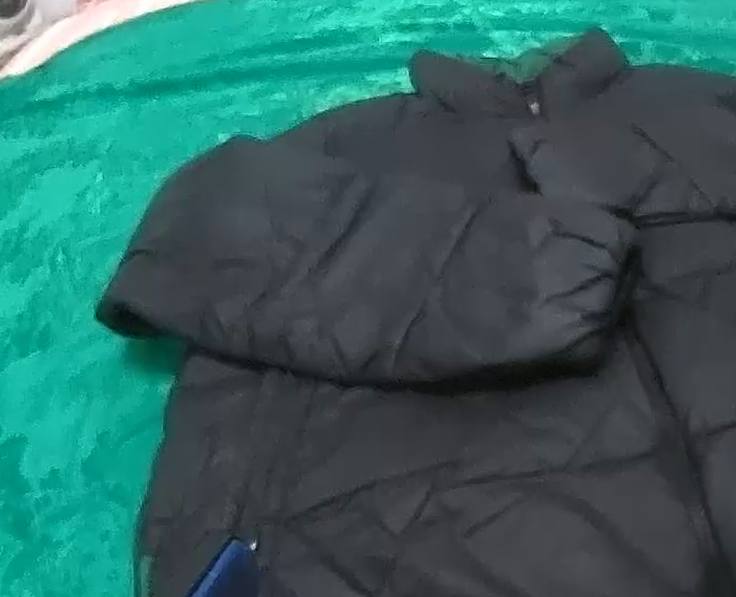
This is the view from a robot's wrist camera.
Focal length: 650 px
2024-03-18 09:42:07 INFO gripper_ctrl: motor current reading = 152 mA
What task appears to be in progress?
Apparently folding a jacket.
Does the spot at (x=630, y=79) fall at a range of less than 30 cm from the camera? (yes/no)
no
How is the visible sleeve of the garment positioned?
Folded across the front.
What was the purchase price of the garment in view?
Cannot be determined from the photo.
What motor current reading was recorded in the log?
The recorded motor current reading was 152 mA.
